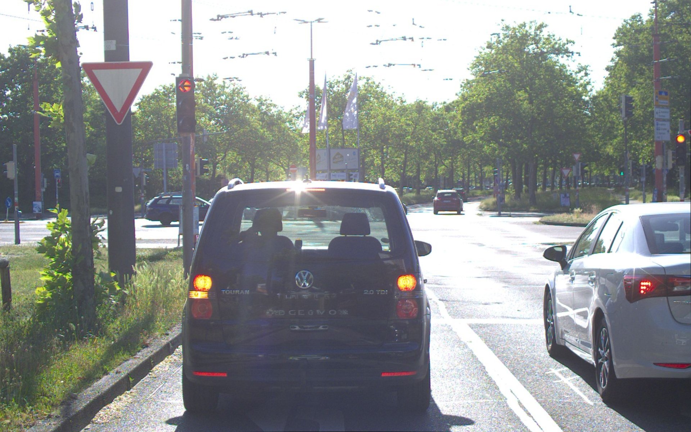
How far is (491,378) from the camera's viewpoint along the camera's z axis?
34.2 feet

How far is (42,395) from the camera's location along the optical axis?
8.36 meters

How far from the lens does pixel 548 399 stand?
9307 mm

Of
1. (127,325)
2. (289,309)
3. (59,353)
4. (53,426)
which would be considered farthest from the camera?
(127,325)

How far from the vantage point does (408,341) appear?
7.98 metres

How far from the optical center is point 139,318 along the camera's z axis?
13.0m

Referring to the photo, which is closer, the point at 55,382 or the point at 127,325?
the point at 55,382

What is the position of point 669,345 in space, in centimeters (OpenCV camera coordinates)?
(216, 88, 817)

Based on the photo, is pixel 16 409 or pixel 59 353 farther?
pixel 59 353

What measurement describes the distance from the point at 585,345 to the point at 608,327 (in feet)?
3.52

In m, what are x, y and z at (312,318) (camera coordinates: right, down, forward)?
(-0.20, 0.69, 8.03)

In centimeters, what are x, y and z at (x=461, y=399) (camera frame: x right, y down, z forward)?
(90, 142, 938)

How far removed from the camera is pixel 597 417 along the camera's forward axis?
863cm

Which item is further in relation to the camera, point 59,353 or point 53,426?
point 59,353

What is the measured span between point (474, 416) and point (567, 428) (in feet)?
2.46

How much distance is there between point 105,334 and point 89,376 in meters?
2.78

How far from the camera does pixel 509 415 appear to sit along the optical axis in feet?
28.3

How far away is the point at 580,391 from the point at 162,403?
328cm

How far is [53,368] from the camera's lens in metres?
9.05

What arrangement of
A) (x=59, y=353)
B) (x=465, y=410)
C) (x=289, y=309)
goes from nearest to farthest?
1. (x=289, y=309)
2. (x=465, y=410)
3. (x=59, y=353)

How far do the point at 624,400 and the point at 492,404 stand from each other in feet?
3.19

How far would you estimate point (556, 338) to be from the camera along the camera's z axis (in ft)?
39.0

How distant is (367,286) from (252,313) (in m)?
0.77
